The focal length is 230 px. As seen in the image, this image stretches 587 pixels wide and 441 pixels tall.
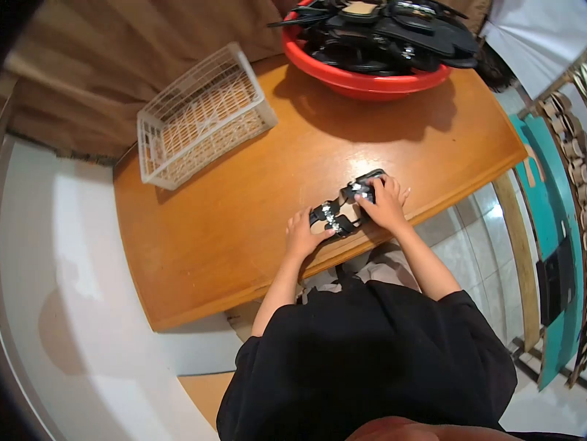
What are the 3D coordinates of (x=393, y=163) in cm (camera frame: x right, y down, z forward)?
(26.1, -15.1, 54.1)

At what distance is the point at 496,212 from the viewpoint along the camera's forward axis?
100.4 centimetres

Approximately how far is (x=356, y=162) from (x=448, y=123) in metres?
0.314

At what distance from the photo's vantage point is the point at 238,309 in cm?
127.5

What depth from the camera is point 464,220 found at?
1.094m

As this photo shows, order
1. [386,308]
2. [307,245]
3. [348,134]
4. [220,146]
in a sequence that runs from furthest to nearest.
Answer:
[220,146], [348,134], [307,245], [386,308]

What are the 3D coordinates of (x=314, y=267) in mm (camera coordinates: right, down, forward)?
(54, 122, 577)

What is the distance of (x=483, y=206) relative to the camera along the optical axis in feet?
3.490

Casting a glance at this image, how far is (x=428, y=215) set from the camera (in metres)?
0.505

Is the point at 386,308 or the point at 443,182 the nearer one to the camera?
the point at 386,308

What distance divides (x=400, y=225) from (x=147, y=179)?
683mm

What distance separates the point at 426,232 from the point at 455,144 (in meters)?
0.898

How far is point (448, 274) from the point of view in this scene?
0.344m

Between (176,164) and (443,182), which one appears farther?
(176,164)

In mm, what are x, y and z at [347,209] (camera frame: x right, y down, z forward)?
(128, -25, 527)

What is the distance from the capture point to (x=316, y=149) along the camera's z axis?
59.6cm

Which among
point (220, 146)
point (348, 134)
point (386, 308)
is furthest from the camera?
point (220, 146)

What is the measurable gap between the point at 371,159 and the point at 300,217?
0.244 metres

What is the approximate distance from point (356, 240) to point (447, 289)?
26.5 cm

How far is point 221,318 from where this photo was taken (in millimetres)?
1250

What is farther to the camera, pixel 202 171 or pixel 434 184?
pixel 202 171

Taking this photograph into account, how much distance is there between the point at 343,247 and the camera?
56.1cm

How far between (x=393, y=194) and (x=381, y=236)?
127 mm
